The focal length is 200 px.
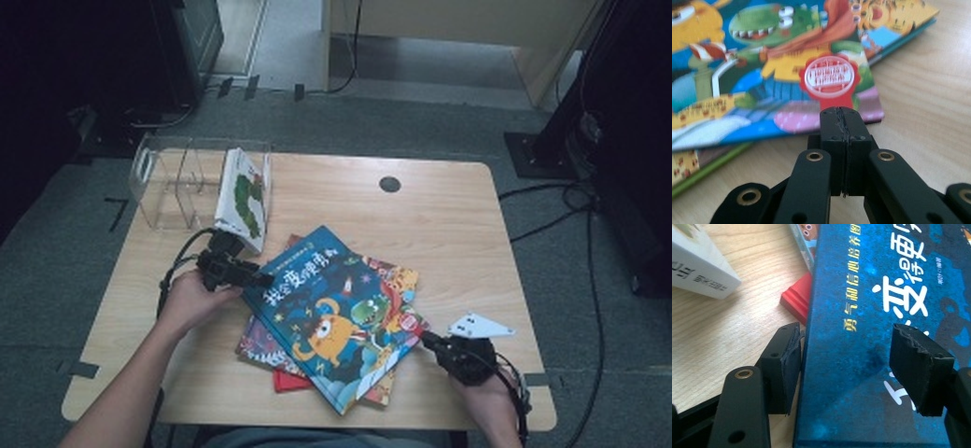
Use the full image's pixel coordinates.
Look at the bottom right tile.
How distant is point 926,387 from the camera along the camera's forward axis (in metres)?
0.070

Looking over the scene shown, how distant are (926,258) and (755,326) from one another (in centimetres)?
12.6

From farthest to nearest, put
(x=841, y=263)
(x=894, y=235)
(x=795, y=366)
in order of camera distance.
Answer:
1. (x=894, y=235)
2. (x=841, y=263)
3. (x=795, y=366)

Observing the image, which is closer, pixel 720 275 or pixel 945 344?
pixel 720 275

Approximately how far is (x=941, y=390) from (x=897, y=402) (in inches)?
1.55

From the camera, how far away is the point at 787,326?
0.095 metres

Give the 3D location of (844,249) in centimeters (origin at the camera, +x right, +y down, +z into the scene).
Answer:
(1.4, -5.2, 12.0)

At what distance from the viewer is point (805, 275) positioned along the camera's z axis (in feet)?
0.417

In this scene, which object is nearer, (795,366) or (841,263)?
(795,366)

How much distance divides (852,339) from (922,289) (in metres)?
0.066

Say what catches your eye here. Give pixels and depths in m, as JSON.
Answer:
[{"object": "red book", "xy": [797, 298], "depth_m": 0.122}]

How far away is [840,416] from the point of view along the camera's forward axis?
9.4 cm

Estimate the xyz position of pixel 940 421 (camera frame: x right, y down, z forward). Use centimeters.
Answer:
(6.4, 4.6, 10.7)

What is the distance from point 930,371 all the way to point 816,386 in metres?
0.049

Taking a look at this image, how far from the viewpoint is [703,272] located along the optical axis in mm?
83

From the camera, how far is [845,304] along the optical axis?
110 millimetres

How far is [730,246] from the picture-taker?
0.128 metres

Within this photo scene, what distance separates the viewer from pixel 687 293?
11.3 cm
